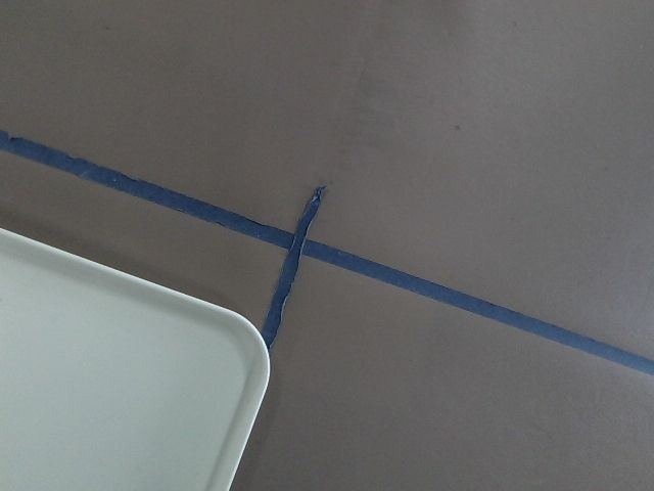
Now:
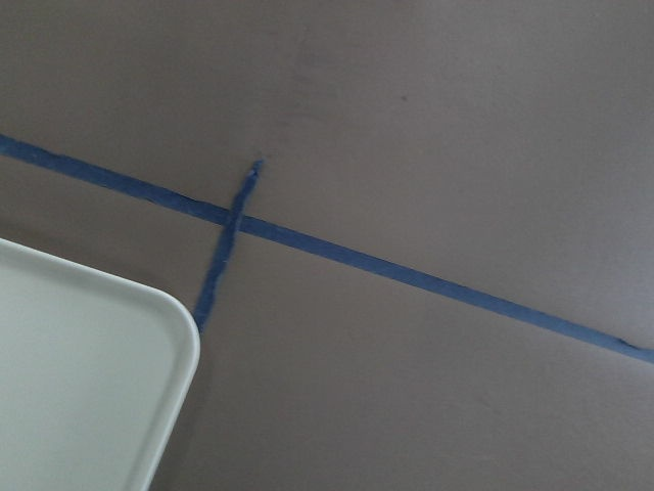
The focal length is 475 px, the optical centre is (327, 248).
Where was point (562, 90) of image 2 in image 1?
[608, 121]
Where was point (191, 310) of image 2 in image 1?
[260, 331]
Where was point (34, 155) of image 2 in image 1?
[114, 180]
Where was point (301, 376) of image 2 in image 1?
[361, 398]
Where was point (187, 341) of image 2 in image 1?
[258, 360]
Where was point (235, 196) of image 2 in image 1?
[299, 221]
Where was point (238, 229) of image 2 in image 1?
[302, 253]
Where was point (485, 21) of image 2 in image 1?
[535, 56]
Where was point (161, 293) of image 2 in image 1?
[234, 313]
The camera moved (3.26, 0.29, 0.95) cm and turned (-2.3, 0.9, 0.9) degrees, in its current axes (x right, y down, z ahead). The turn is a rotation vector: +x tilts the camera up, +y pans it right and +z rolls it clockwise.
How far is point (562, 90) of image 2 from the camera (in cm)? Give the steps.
Match in image 1: (608, 121)
Lens distortion: small
With the camera's turn undone = (608, 121) rotated by (2.3, -0.9, -0.9) degrees = (599, 97)
Shift in x = 599 - 562 = 37 px
Pixels from centre = 599 - 327 = 272 px
Depth = (focal length * move right - pixels from centre * move ahead) / shift = (475 * 3.26 - 272 * 0.95) / 37 = (1548.5 - 258.4) / 37 = 1290.1 / 37 = 34.9 cm
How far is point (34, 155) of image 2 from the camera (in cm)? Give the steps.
Match in image 1: (114, 180)
Lens distortion: small
With the camera's turn undone = (114, 180) rotated by (2.3, -0.9, -0.9) degrees = (102, 163)
Shift in x = 102 - 34 = 68 px
Pixels from centre = 102 - 327 = -225 px
Depth = (focal length * move right - pixels from centre * move ahead) / shift = (475 * 3.26 - (-225) * 0.95) / 68 = (1548.5 - (-213.75)) / 68 = 1762.25 / 68 = 25.9 cm
